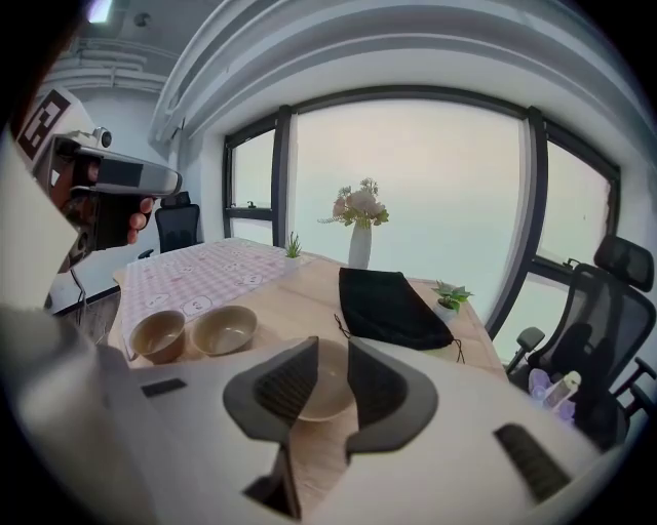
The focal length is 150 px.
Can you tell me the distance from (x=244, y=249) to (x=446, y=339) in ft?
2.934

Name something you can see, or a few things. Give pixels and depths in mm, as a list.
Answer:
- bowl (323,398): 172 mm
- black pouch (389,301): 397 mm

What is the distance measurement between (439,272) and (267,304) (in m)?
0.947

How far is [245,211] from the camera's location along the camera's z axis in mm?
1417

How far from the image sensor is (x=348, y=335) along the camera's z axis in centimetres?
29.0

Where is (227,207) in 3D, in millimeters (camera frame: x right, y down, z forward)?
(-1235, -637, 1552)

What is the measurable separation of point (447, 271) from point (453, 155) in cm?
67.7

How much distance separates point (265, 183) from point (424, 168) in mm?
1272

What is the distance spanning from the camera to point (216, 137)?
3.891 feet

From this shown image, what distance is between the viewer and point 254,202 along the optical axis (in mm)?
1401

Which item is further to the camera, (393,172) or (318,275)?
(393,172)

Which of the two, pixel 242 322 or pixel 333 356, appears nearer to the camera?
pixel 333 356

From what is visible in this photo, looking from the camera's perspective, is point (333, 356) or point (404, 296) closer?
point (333, 356)

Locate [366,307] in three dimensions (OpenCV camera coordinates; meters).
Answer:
(0.084, 0.112, 0.369)

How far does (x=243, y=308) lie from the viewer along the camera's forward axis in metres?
0.266

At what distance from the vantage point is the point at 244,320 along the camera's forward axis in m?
0.258

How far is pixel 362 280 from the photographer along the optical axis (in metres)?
0.498

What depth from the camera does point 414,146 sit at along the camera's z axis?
708 mm
